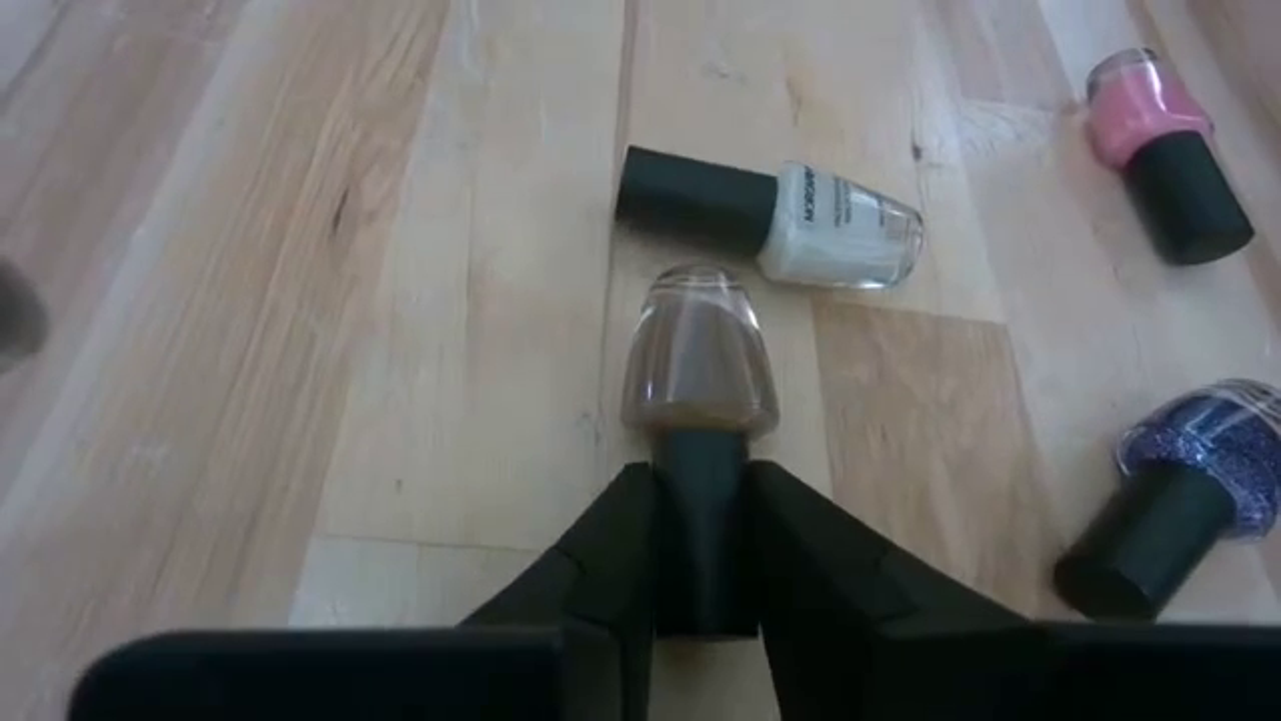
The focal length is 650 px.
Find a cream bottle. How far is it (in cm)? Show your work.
Location: (771, 201)
Opposite edges: (616, 201), (919, 237)
Size in pixels = sqrt((919 - 616)^2 + (237 - 201)^2) = 305 px
Actual size: about 6.1 cm
Depth = focal length * actual size / size in pixels = 650 * 6.1 / 305 = 13.0 cm
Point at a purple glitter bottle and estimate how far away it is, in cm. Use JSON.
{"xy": [1183, 499], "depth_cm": 11.2}
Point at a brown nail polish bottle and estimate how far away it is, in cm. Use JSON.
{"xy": [699, 371], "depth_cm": 10.6}
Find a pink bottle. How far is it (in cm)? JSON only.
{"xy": [1159, 149], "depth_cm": 15.7}
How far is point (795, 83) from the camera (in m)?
0.163
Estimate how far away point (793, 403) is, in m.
0.124
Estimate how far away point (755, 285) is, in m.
0.134
